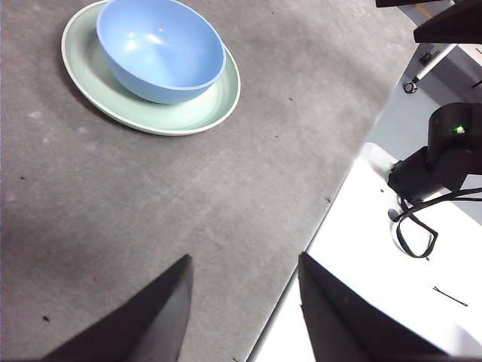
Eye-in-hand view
Sweeping your eyes across from the right edge, would the blue bowl located at (164, 53) be seen after or before the midpoint?
after

Would panning the wrist camera slightly right bring the blue bowl located at (164, 53) nearer the image centre?
no

